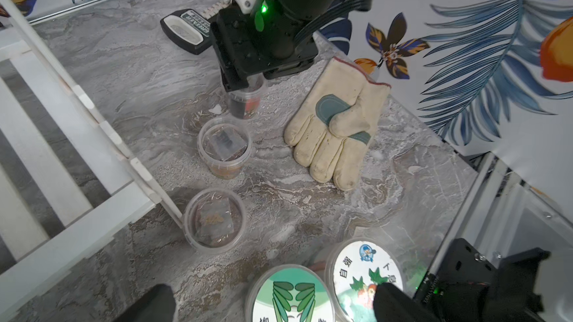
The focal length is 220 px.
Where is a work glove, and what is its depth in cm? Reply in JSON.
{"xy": [332, 127], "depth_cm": 37.1}
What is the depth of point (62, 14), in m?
0.393
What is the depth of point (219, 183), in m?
0.325
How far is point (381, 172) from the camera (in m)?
0.379
